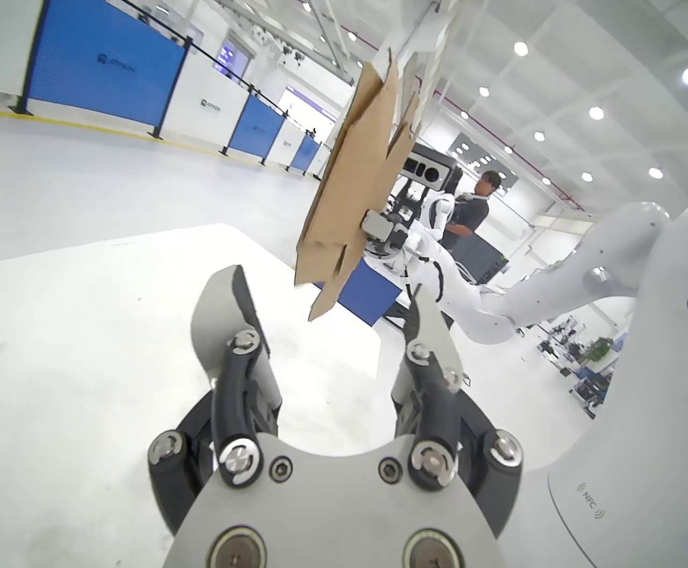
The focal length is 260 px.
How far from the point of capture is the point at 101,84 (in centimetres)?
216.0

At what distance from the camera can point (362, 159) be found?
0.193 meters

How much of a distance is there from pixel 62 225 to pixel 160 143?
2.309 m

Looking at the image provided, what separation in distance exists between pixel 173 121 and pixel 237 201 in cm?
138.4

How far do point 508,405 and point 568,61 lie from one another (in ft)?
25.783

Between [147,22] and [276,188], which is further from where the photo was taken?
[276,188]

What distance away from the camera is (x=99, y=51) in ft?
6.421

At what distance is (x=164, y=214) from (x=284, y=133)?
417.1cm

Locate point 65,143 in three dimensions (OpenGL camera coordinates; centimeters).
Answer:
(-206.7, 112.9, -179.1)

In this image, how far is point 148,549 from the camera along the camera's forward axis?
0.671ft

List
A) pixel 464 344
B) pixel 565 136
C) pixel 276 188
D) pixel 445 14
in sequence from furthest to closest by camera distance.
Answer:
1. pixel 565 136
2. pixel 445 14
3. pixel 276 188
4. pixel 464 344

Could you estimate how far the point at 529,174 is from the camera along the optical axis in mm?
7427

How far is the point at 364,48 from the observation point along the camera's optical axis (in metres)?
7.050

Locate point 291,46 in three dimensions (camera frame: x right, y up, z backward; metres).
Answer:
(-1.115, 6.182, -6.186)

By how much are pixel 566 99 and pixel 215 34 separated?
29.575 ft

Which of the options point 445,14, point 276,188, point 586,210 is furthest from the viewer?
point 586,210

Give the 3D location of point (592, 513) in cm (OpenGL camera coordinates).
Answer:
(26.3, -22.8, -22.6)

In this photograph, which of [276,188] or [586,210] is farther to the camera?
[586,210]

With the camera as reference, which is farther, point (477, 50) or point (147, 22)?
point (477, 50)

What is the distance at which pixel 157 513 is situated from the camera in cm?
22.8

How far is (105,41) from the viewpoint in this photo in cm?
194.2

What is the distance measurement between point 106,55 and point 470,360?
5026mm

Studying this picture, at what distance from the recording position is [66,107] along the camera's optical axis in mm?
2092
